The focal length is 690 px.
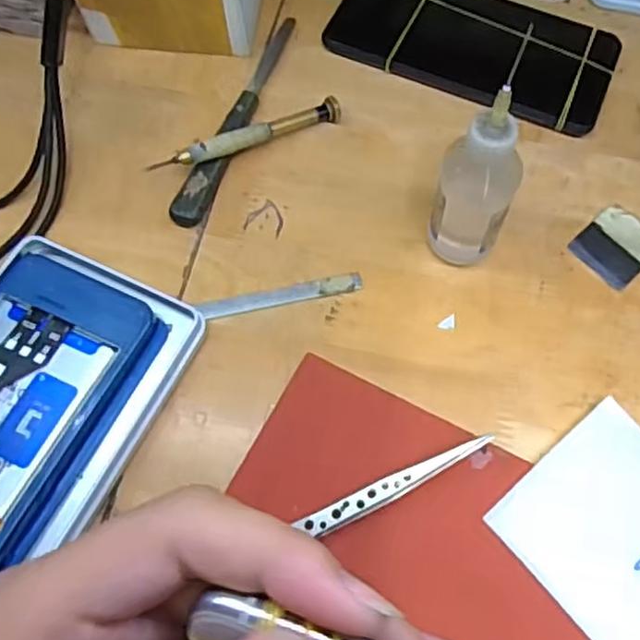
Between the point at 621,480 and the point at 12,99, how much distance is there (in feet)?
1.20

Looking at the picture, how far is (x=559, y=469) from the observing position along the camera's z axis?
0.956ft

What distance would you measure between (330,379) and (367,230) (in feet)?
0.27

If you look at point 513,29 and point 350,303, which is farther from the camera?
point 513,29

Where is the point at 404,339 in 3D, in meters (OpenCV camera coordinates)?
(0.041, 0.009, 0.328)

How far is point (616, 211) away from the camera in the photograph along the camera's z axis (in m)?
0.35

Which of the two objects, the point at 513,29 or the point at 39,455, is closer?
the point at 39,455

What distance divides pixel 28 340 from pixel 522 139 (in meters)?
0.27

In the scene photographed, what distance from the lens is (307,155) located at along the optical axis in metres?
0.37

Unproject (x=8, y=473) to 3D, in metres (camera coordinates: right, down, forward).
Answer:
(-0.127, 0.063, 0.295)

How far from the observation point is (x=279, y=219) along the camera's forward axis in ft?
1.17

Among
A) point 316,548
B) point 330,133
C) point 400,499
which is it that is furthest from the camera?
point 330,133

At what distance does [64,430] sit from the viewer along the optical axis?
0.31m

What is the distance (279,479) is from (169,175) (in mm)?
170

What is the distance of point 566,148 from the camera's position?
0.37 metres

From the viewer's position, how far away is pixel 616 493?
11.27 inches

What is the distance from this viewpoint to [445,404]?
315 millimetres

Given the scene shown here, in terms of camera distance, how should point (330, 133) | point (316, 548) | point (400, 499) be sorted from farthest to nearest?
point (330, 133), point (400, 499), point (316, 548)

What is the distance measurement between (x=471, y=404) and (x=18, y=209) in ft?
0.81

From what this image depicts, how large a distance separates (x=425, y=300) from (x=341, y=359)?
52 millimetres

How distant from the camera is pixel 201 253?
1.146 ft

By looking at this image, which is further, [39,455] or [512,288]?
[512,288]

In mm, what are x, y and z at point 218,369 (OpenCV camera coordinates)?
(-46, 23, 323)
